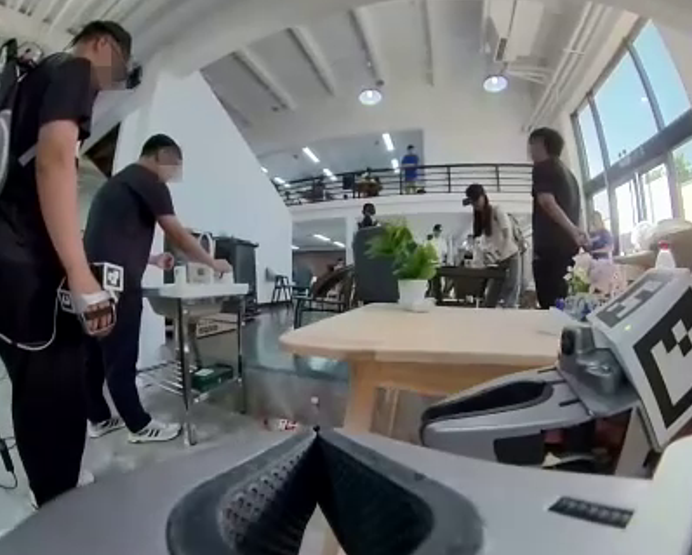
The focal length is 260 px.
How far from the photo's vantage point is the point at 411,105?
6.422 metres

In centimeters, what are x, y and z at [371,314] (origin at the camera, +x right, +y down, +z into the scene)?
(7.0, 10.0, 72.1)

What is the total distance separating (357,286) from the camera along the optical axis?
1562 mm

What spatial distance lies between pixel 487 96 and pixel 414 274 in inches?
301.52

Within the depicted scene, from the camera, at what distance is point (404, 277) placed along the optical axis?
3.079 feet

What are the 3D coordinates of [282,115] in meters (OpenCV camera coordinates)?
(-1.772, -4.883, 7.132)

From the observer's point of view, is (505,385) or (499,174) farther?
(499,174)

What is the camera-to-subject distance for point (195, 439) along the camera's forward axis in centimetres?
103.8

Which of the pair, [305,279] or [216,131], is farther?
[305,279]

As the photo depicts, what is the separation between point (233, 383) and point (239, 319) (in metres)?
0.380

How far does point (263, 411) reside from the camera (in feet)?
4.495

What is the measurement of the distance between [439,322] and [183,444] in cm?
130.7

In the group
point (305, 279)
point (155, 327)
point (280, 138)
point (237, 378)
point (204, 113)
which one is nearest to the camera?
point (237, 378)

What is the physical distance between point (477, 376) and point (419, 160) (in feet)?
24.831

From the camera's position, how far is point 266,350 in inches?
73.04

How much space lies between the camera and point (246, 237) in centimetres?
390.3

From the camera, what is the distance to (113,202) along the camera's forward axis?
88.1 cm

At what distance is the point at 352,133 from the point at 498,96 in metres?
3.987

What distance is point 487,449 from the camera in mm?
133

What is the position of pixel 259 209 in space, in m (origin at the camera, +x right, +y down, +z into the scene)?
(-1.471, -1.202, 4.363)

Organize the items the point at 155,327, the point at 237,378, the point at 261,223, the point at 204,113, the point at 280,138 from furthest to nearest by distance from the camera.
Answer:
the point at 280,138 > the point at 261,223 > the point at 204,113 > the point at 155,327 > the point at 237,378

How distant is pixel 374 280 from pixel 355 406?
1.096 m

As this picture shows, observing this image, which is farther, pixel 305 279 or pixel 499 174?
pixel 499 174
